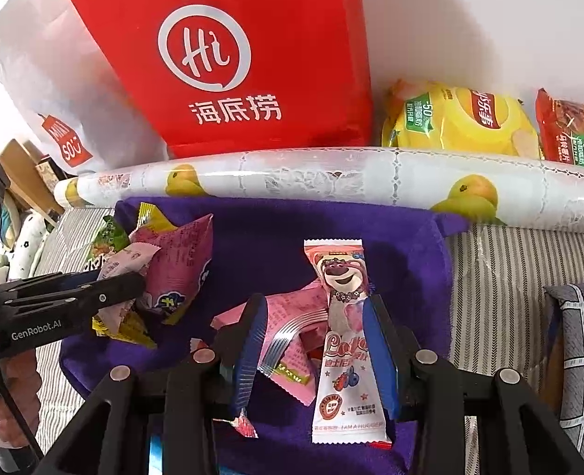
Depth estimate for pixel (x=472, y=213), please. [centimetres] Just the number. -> 18.2
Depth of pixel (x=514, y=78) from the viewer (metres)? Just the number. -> 0.216
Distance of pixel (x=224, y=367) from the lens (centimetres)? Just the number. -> 7.7
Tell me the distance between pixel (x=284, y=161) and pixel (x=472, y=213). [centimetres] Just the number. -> 15.2
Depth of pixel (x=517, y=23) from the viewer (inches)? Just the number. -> 6.3
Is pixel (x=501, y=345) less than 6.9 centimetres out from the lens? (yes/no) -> no
